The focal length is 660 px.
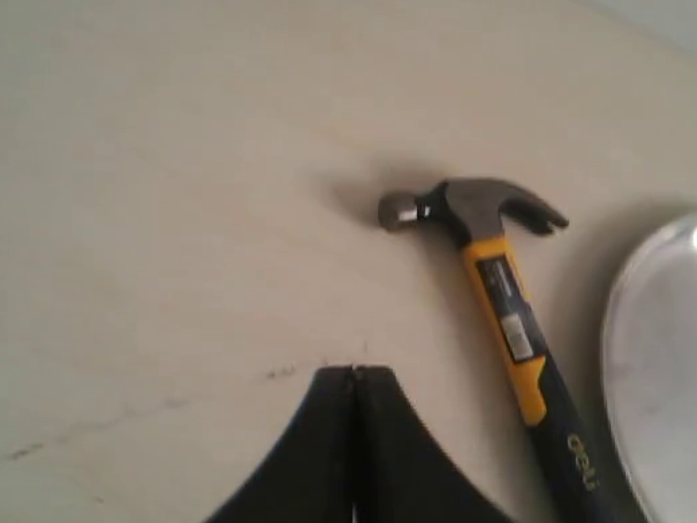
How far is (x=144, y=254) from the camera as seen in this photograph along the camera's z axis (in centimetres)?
32.3

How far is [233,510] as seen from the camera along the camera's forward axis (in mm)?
74

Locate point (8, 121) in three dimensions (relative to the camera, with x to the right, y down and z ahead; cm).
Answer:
(-16.5, -6.8, 32.4)

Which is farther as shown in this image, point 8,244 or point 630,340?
point 630,340

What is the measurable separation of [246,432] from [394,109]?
211 millimetres

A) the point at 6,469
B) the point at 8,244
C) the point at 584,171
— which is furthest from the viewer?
the point at 584,171

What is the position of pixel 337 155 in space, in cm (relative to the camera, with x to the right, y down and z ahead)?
(-0.7, -6.1, 38.0)

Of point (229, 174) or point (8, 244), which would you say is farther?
point (229, 174)

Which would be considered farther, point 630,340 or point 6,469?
point 630,340

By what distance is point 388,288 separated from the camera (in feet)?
1.18

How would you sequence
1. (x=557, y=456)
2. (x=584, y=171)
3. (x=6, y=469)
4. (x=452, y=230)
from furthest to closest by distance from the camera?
1. (x=584, y=171)
2. (x=452, y=230)
3. (x=557, y=456)
4. (x=6, y=469)

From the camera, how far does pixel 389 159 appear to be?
1.282 feet

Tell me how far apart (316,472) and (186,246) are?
26.3 cm

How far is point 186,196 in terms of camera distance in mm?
340

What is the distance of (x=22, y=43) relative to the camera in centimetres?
34.0

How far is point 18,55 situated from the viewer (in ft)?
1.10

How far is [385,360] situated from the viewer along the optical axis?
34.5 cm

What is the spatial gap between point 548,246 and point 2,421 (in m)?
0.30

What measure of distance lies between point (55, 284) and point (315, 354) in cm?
12.6

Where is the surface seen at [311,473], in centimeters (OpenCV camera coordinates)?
(-0.4, 2.6, 8.2)

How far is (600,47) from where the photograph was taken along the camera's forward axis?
489 millimetres

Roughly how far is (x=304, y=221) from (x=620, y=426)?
209 millimetres

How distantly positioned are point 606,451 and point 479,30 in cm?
28.2
